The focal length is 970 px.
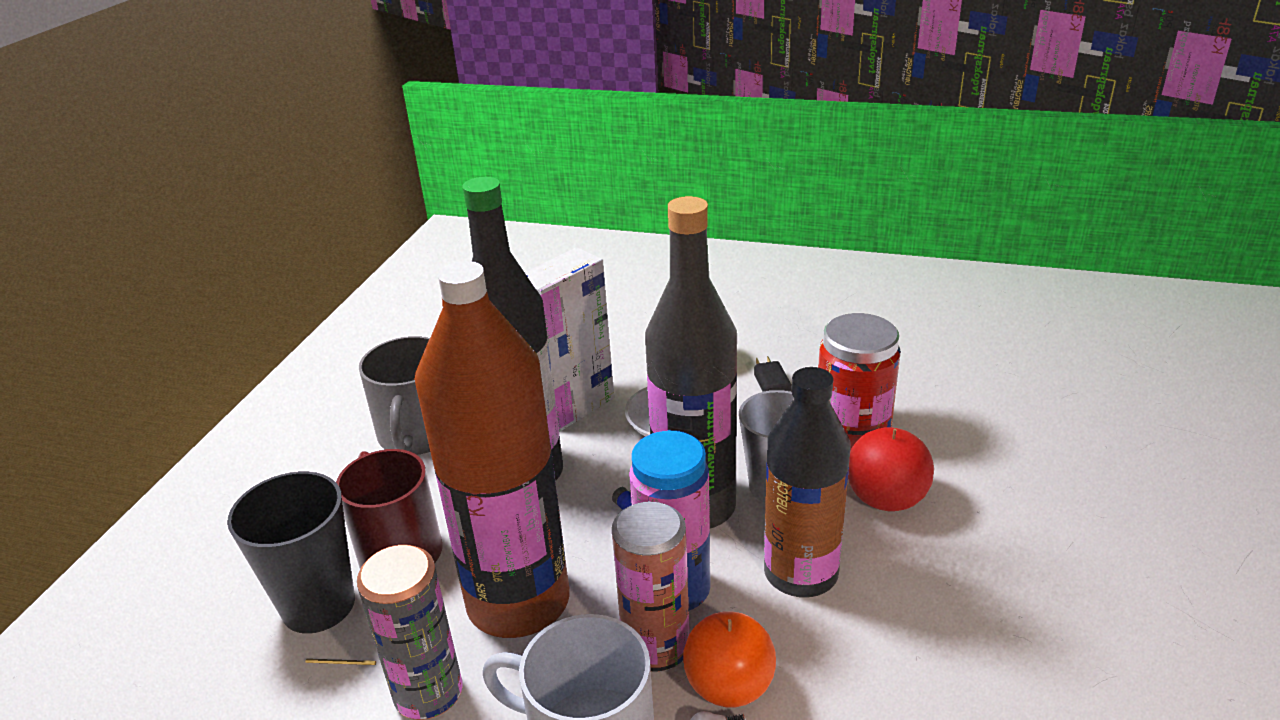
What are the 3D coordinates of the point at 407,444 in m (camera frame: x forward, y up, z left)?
(0.950, -0.083, 0.228)

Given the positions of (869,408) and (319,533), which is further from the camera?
(869,408)

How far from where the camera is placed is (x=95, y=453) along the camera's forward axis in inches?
85.28

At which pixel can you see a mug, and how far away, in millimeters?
[393,517], 795 millimeters

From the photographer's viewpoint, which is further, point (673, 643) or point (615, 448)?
point (615, 448)

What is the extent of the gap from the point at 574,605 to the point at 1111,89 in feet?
8.592

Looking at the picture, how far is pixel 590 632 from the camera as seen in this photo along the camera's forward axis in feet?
2.273

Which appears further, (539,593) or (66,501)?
(66,501)

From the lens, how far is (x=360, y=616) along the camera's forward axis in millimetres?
805

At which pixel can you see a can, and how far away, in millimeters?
(653, 579), 682 millimeters

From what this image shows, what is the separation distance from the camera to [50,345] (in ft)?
8.406

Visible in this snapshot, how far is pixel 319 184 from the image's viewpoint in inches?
132.47

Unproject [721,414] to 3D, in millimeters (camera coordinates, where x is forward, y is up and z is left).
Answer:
(804, -45, -68)

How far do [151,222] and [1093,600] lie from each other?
3.166m

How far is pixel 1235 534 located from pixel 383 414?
78.0 centimetres

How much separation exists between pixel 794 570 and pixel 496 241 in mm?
362

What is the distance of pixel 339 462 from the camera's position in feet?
3.194

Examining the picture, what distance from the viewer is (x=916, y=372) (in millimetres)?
1051

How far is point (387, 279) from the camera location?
4.221 feet
